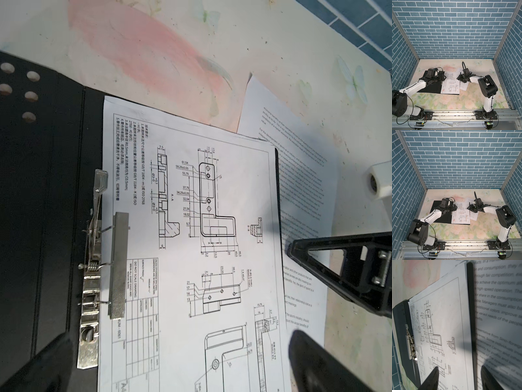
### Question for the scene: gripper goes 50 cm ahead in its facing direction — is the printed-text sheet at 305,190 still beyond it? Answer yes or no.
No.

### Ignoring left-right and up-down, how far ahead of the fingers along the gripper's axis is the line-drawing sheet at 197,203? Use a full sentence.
To be level with the line-drawing sheet at 197,203, the gripper must still advance 13.9 cm.

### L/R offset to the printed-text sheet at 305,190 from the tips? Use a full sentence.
The TCP must translate sideways to align with the printed-text sheet at 305,190, by 19.1 cm to the right.

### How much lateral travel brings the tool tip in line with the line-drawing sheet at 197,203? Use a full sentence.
The side-to-side move that centers the gripper on the line-drawing sheet at 197,203 is 2.0 cm to the right.

